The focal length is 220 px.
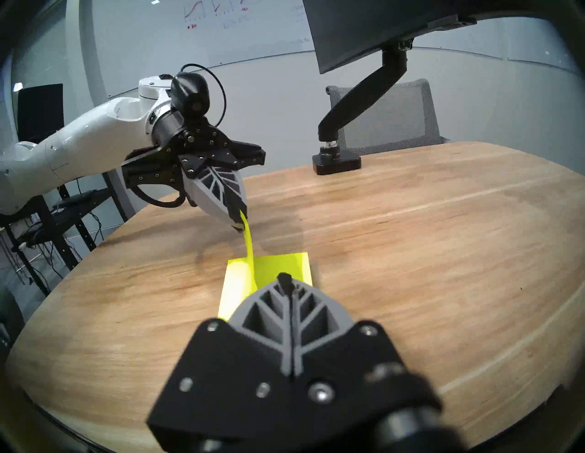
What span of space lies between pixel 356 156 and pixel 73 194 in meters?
2.270

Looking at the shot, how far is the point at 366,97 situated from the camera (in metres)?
0.403

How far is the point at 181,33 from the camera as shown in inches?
50.76

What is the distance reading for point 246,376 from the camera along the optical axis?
5.5 centimetres

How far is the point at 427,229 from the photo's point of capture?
0.238 m

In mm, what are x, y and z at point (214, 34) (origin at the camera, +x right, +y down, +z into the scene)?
(-510, -1281, 1325)

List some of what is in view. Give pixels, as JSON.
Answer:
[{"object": "top sticky note", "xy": [248, 243]}]

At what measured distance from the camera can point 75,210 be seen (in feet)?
3.634

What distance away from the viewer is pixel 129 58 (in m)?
1.307

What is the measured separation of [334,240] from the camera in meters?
0.250

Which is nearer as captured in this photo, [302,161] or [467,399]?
[467,399]

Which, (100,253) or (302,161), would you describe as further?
(302,161)

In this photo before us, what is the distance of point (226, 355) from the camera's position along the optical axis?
6.2 cm

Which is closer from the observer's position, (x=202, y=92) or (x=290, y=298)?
(x=290, y=298)

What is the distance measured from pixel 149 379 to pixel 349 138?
934 millimetres

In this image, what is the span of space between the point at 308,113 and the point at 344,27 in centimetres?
137.9

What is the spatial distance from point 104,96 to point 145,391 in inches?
82.87

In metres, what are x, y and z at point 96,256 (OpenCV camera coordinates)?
(-0.300, 0.055, 0.304)
